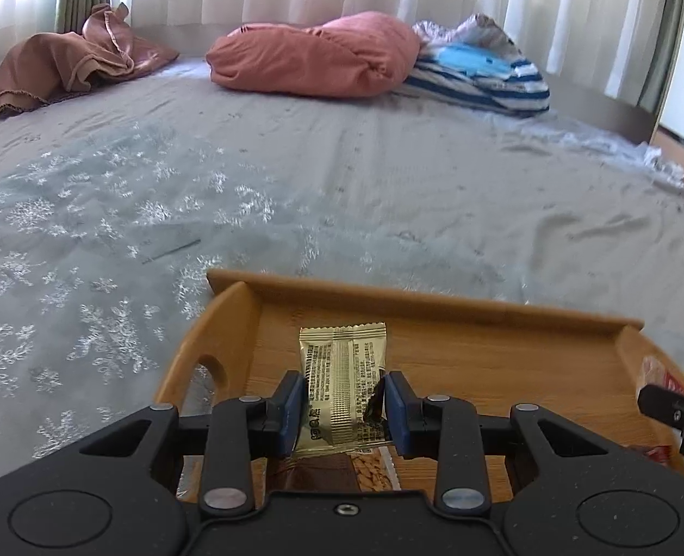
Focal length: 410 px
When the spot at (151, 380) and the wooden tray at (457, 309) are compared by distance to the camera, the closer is the spot at (151, 380).
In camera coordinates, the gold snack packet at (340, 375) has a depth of 15 cm.
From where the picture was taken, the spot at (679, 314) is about 36 cm away.
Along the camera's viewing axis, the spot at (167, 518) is 5 cm out.
